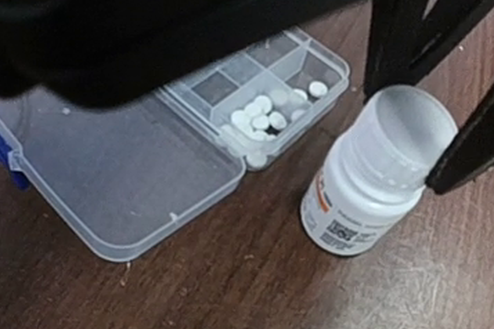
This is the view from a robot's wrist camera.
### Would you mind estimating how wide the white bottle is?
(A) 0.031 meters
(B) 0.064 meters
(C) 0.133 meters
A

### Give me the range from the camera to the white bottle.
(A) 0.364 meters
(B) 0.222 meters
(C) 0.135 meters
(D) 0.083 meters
C

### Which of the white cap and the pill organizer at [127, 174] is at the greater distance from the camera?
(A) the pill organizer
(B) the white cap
A

